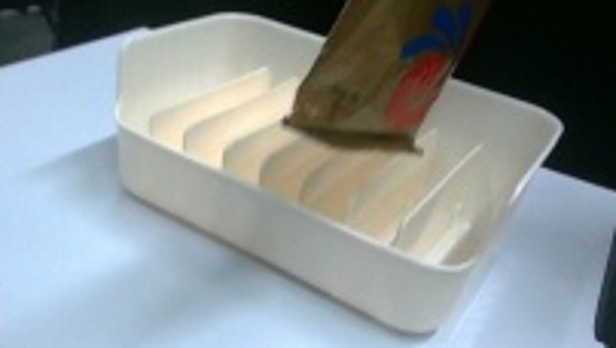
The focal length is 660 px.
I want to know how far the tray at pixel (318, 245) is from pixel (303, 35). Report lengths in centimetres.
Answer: 17.7 centimetres
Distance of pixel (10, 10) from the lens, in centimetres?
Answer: 244.0 centimetres
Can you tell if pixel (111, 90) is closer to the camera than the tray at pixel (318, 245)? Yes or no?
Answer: No
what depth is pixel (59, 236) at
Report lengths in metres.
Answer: 0.357 metres
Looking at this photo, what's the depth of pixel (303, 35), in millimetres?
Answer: 456 millimetres
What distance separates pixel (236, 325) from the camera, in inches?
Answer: 12.7 inches
